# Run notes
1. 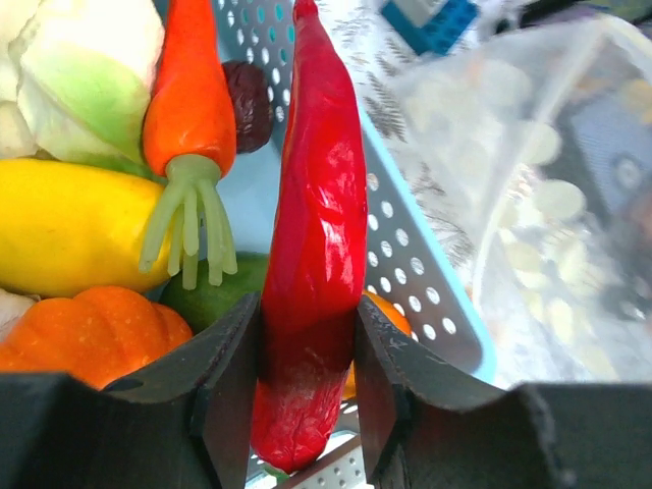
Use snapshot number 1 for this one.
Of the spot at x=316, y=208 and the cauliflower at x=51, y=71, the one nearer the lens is the spot at x=316, y=208.
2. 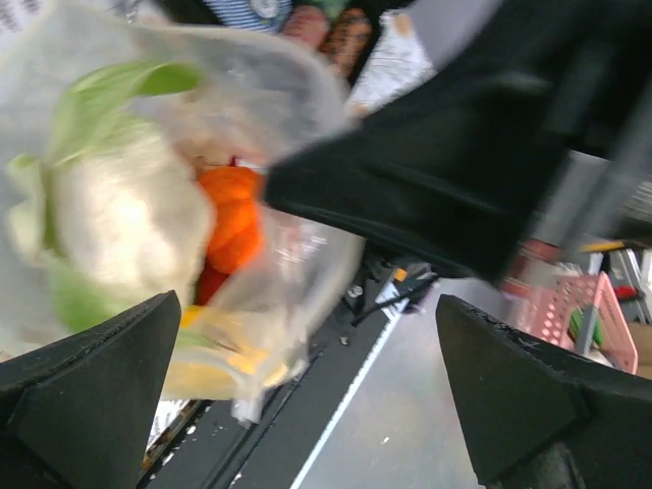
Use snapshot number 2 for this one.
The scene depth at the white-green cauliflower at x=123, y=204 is 183 millimeters.
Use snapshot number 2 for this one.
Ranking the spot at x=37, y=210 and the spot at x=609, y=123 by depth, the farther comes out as the spot at x=37, y=210.
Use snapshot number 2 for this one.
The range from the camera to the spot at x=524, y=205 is 140 millimeters.
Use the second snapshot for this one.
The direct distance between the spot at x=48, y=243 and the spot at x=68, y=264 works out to 12 millimeters.
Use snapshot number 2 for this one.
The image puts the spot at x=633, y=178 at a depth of 130 millimeters.
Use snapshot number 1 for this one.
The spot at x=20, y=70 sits 192 millimeters from the camera.
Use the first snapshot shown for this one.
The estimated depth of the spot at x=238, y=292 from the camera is 237 millimeters.
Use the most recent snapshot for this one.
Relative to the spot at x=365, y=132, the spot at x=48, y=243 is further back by 36 millimeters.
